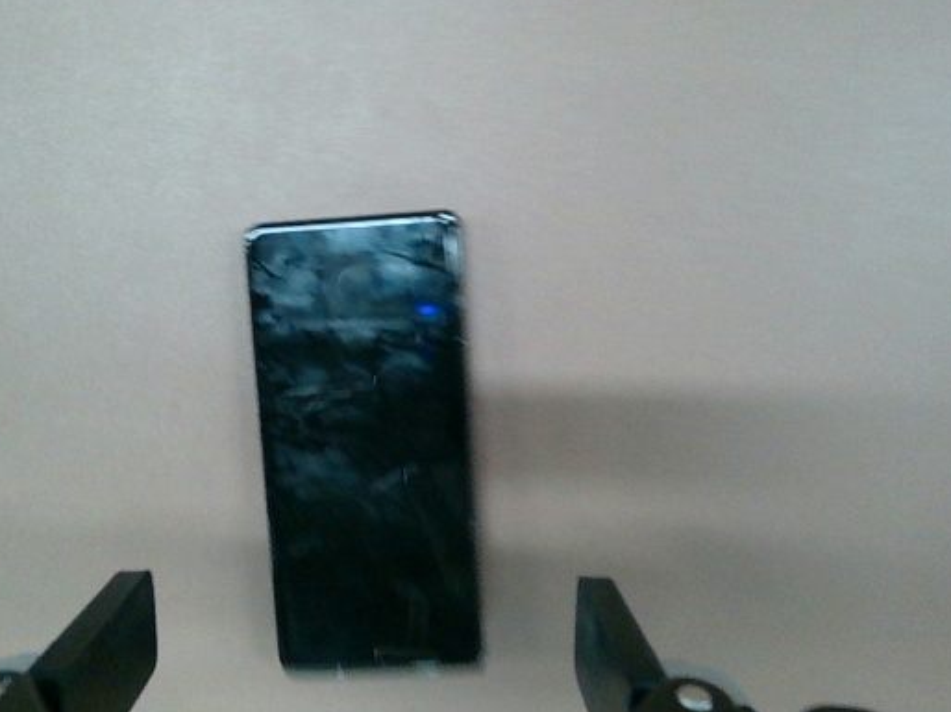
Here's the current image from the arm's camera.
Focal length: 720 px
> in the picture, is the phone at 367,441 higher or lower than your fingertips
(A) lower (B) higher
B
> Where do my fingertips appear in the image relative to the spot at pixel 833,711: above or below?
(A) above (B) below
A
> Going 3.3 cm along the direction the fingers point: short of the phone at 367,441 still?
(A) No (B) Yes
B
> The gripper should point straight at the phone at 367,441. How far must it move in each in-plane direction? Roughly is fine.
Left: 1 cm; up: 2 cm
